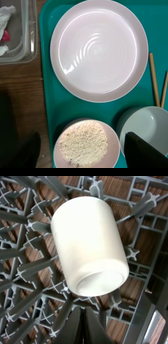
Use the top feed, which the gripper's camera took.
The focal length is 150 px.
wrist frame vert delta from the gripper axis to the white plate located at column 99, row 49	5 millimetres up
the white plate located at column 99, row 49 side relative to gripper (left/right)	Right
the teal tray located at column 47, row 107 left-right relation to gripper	Left
